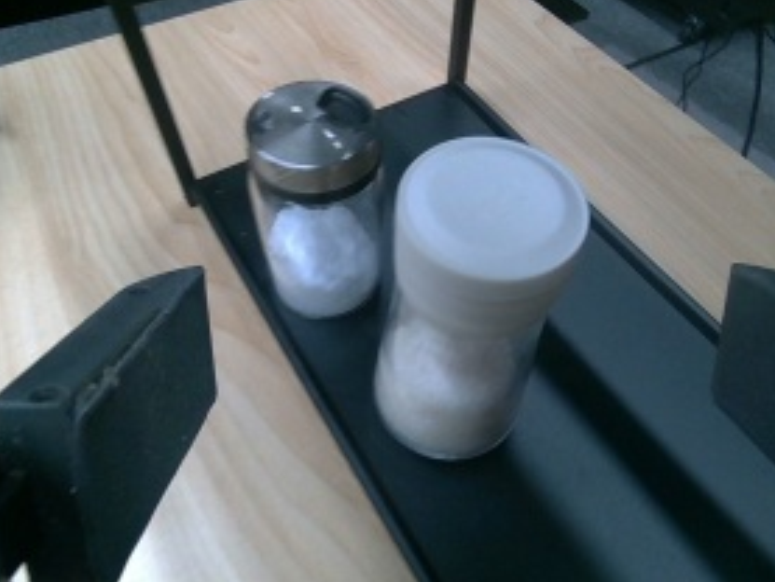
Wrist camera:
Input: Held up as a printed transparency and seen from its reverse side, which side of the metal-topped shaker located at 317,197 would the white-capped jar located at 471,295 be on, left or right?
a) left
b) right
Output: a)
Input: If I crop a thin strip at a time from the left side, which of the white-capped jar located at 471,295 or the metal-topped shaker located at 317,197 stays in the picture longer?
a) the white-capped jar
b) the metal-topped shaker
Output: a)
